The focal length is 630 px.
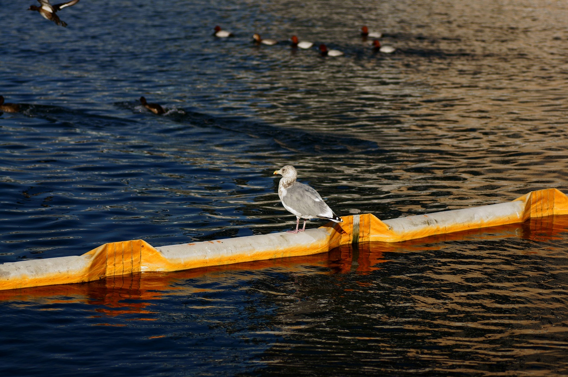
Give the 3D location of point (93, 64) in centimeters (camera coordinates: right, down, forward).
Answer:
(-856, -559, 2823)

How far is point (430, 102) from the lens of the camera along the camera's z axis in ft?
72.6

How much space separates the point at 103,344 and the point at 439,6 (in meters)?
53.4

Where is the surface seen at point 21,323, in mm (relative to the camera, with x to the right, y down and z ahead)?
(-3086, 1588, 7387)

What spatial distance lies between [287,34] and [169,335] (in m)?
33.7

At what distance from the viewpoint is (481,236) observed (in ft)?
35.5

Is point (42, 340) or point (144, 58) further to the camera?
point (144, 58)

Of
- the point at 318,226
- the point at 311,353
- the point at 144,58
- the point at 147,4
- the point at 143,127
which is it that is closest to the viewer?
the point at 311,353

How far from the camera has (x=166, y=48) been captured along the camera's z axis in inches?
1281

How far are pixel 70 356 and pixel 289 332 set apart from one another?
2.41 m

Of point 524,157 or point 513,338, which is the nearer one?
point 513,338

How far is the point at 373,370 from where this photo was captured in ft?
21.1

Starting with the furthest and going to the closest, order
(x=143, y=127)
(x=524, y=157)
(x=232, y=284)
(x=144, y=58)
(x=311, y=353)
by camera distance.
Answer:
1. (x=144, y=58)
2. (x=143, y=127)
3. (x=524, y=157)
4. (x=232, y=284)
5. (x=311, y=353)

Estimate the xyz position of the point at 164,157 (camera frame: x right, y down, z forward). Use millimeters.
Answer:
(-3001, -788, 15828)

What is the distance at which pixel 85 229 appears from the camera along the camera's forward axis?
1074 cm

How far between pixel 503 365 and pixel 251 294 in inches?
131

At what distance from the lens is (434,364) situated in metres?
6.55

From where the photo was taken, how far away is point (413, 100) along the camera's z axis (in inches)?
882

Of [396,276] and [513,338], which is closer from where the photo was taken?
[513,338]

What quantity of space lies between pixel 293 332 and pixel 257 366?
84 centimetres

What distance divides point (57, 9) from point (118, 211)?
4.96 meters

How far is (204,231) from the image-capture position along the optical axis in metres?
10.8

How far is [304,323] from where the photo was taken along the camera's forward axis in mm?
7500
